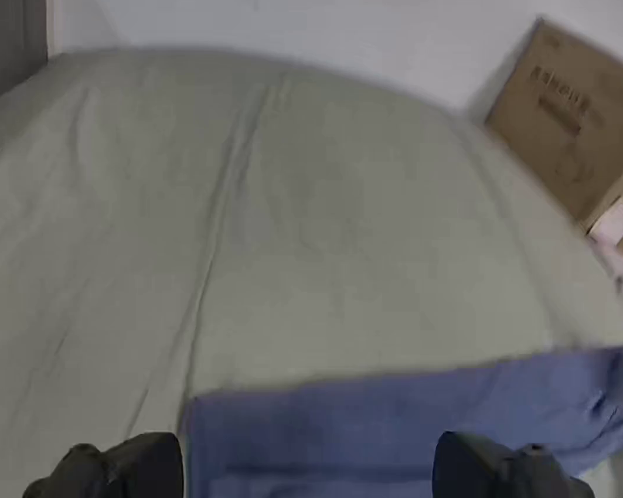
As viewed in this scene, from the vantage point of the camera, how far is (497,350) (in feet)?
1.10

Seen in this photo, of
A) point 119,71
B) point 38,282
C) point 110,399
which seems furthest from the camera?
point 119,71

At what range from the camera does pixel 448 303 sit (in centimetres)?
36.2

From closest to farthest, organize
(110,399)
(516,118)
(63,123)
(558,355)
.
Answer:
(110,399) < (558,355) < (63,123) < (516,118)

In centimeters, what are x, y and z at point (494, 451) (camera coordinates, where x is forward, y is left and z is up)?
(7.2, -5.2, -5.4)

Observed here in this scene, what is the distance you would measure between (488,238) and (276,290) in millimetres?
377

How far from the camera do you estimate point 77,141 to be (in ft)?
1.24

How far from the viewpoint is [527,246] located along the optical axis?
538 millimetres

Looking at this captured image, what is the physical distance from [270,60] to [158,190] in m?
0.65

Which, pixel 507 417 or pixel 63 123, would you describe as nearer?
pixel 507 417

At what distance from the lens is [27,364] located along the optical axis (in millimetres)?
185

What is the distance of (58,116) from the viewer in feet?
1.36

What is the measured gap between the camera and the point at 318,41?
0.90 meters

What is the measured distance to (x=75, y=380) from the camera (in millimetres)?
193

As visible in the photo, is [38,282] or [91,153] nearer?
[38,282]

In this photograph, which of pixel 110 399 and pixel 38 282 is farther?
pixel 38 282

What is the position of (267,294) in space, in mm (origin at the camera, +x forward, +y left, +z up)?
(297, 40, -41)

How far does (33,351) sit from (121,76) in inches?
23.39

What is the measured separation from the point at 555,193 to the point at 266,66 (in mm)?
899

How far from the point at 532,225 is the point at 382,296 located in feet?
1.64

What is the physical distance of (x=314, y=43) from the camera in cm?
90.7

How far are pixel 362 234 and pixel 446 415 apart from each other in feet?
0.74

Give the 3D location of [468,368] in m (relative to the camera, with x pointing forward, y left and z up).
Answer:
(0.304, -0.163, -0.119)
